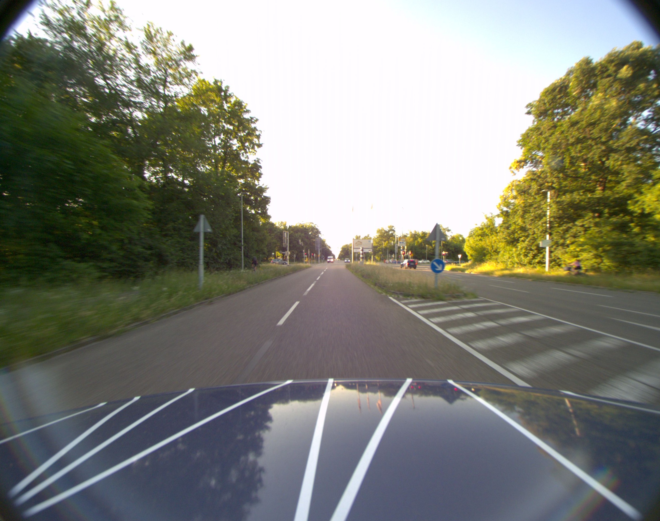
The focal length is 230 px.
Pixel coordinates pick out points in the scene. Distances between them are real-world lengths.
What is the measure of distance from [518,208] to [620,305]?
80.6ft

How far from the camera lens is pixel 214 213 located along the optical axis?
20.3 metres

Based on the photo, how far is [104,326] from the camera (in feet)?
16.9

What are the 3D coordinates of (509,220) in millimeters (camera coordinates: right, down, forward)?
(23247, -5594, 30219)

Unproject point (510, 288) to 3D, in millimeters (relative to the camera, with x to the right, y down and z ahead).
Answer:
(10514, 1493, 13613)

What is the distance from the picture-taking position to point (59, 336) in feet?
14.4

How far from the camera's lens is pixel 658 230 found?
1905 cm

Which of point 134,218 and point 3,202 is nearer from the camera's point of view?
point 3,202

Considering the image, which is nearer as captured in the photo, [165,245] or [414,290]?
[414,290]

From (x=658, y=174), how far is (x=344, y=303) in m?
25.9

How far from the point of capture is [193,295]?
8.95 meters

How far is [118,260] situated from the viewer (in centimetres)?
1076

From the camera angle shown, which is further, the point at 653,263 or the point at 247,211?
the point at 247,211

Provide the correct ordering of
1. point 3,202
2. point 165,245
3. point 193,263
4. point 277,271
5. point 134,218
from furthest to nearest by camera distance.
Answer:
1. point 277,271
2. point 193,263
3. point 165,245
4. point 134,218
5. point 3,202

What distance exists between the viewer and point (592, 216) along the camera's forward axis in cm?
2083

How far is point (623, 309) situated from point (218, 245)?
932 inches

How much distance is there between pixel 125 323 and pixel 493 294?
13920mm

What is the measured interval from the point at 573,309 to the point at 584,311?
0.27m

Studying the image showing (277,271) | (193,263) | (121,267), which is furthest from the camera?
(277,271)

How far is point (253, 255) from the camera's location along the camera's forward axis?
2917 cm

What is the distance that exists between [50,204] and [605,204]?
1442 inches

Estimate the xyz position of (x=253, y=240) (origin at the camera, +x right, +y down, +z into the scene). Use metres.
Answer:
(-10.99, -3.17, 32.80)

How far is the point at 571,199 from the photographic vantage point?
72.5ft
